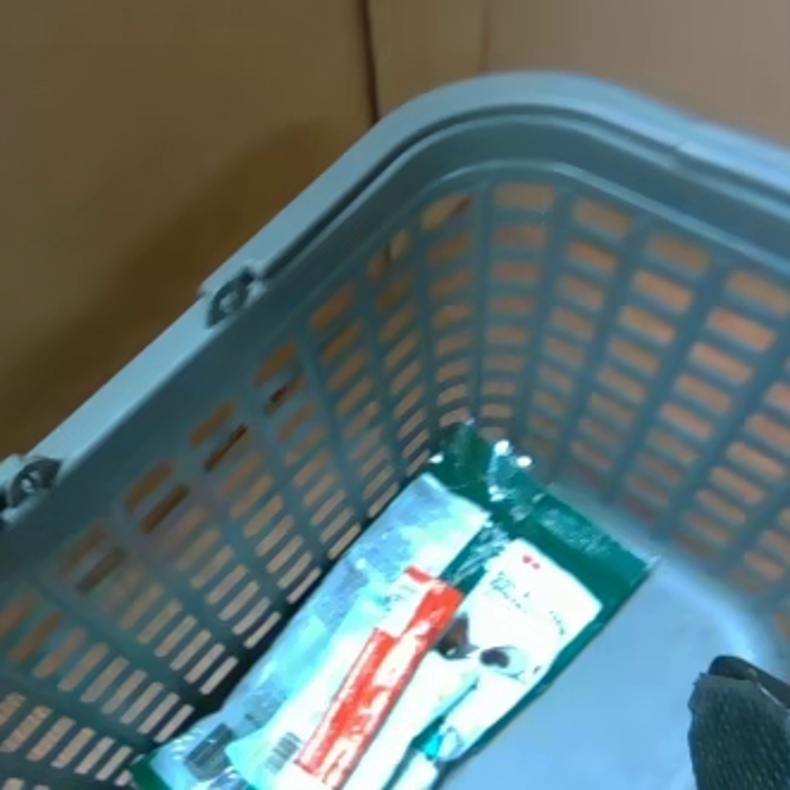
To get my fingers lined up with the grey basket at column 564, row 270, which way and how far do I move sideways? Give it in centimeters. Answer: 12.7 cm right
How far back from the lens is the grey basket at column 564, row 270? Give it in centimeters. Answer: 35.6 cm
